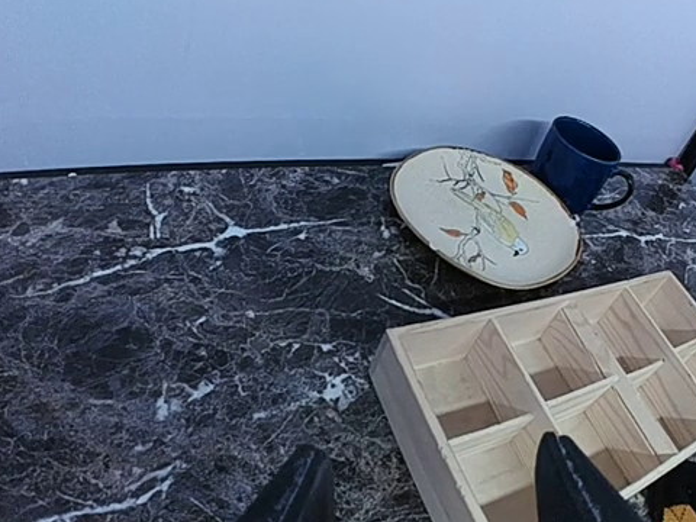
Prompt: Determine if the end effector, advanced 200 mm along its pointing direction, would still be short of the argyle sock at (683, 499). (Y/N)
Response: N

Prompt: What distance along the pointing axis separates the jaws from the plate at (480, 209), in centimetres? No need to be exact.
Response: 41

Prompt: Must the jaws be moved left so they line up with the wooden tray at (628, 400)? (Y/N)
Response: N

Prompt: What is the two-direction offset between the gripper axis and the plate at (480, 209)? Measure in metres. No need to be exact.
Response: 0.05 right and 0.11 down

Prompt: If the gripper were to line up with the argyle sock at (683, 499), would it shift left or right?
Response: right

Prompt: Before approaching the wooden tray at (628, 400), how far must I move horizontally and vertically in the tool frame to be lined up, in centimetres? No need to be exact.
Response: 15 right and 17 down

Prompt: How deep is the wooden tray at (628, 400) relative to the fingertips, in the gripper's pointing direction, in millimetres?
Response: 179

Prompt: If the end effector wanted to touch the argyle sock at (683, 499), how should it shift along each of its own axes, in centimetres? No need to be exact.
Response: 20 right, 23 down and 13 forward

